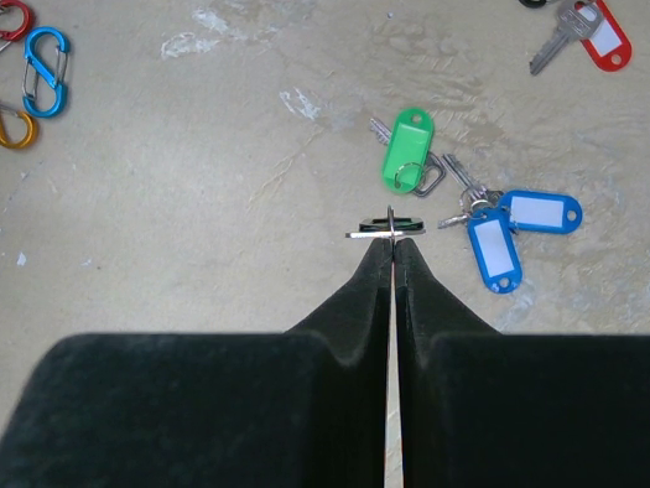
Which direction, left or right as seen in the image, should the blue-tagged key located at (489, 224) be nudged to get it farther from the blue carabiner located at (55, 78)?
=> right
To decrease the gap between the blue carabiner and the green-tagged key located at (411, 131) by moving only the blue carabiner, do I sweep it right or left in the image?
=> right
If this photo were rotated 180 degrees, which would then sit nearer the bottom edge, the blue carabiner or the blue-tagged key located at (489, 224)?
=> the blue carabiner
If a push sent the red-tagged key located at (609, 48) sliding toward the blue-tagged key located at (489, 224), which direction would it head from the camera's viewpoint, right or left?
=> left
